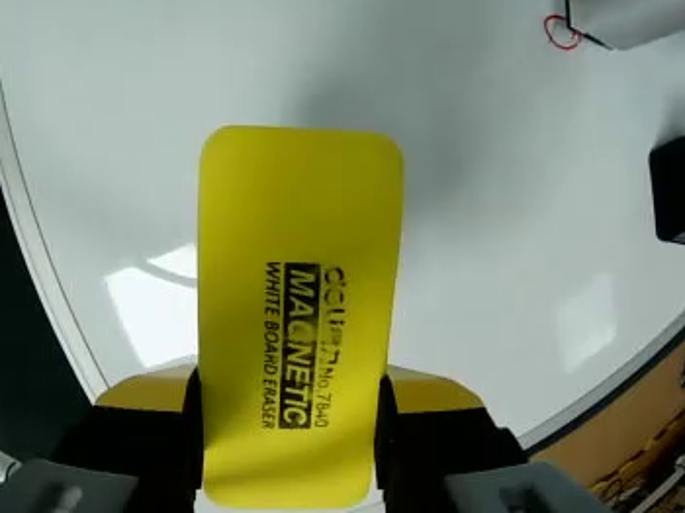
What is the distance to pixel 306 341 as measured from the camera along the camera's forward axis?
101 millimetres

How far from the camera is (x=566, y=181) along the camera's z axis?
0.231 metres

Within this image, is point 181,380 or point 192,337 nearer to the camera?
point 181,380

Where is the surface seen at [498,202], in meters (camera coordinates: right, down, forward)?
(0.090, -0.028, 0.225)

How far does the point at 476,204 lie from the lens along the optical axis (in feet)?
0.730

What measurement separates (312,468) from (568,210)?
0.709 ft

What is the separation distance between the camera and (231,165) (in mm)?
95

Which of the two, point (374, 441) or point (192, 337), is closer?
point (374, 441)

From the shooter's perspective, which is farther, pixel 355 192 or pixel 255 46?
pixel 255 46

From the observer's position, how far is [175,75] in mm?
181

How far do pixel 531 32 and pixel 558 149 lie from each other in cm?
7.5

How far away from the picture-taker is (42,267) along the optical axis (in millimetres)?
188

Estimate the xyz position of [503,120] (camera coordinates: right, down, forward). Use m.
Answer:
(0.095, -0.074, 0.216)

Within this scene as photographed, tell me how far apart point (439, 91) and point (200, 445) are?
0.198 metres

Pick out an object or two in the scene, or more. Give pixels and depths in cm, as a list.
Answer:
- eraser [300, 304]: 9.9 cm

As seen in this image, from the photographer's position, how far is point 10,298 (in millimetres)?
189

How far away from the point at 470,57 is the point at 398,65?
0.149ft

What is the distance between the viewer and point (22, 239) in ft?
0.599
